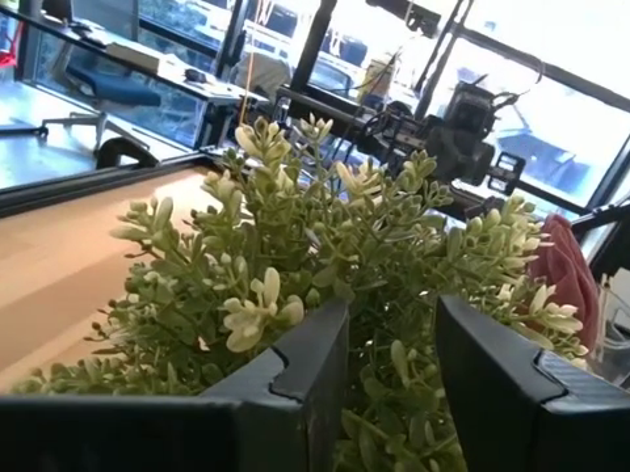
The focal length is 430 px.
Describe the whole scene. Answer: Two dark gripper fingers reach toward a leafy green plant beside a light wooden tabletop with a black edge. Behind it are black mechanical equipment, a reddish cloth on the right, and a desk with a blue-seated office chair on the left. Bright daylight comes in through large windows in the background.
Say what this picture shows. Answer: A bushy green plant with pale-tipped leaves sits in front of a dark two-fingered gripper, in a bright room with large windows.
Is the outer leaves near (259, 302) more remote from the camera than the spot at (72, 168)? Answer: no
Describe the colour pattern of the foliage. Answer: The foliage is mostly green, with clusters of pale, creamy yellow leaves at many of the tips.
